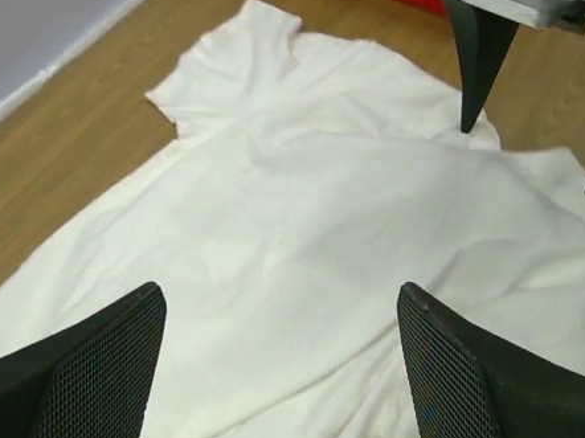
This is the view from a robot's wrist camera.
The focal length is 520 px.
Q: Please determine how far apart the spot at x=21, y=159 and the spot at x=428, y=117 are. In inches, please.
A: 17.1
Q: How far is the spot at x=223, y=236 from where the picture was taken? In inches, please.
A: 18.1
Q: Compared to the spot at x=395, y=221, how much farther from the lens is the spot at x=21, y=159? In inches, please.
A: 5.9
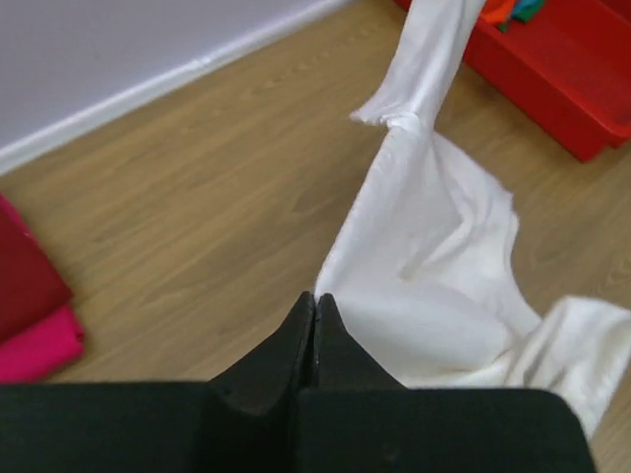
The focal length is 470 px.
Q: Please determine how far apart the spot at x=323, y=37 and the spot at x=592, y=174 are. In inches, please.
A: 15.6
Q: How far is the spot at x=358, y=361 from where the picture was taken? In inches, please.
A: 3.6
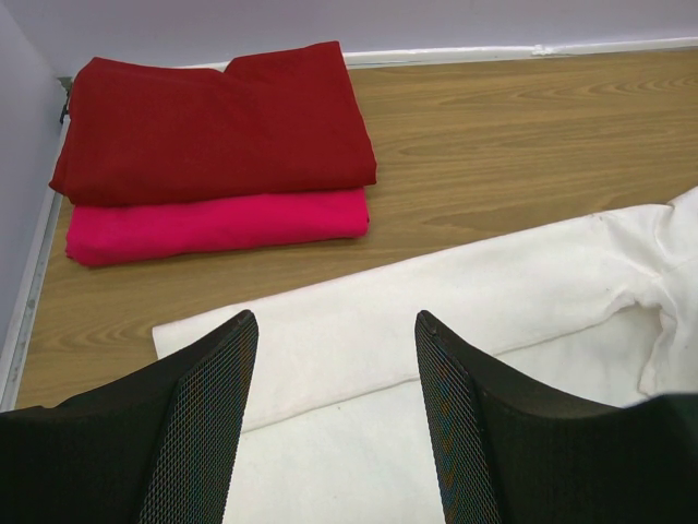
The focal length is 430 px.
Q: Please determine how far apart the spot at x=188, y=399 and the spot at x=110, y=352 are. In inches, please.
A: 12.6
Q: How far is the spot at x=648, y=238 from where the picture was taken? In inches, please.
A: 16.3
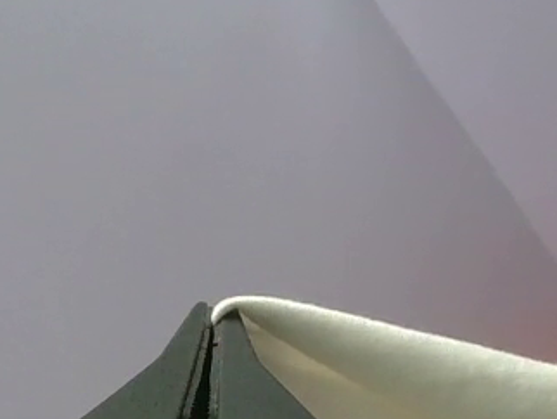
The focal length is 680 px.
Q: Please determine how far apart the spot at x=505, y=246 and the spot at x=396, y=400 are. In inches, please.
A: 37.0
Q: How far is the spot at x=396, y=400 from where the picture was taken? In inches, please.
A: 6.2
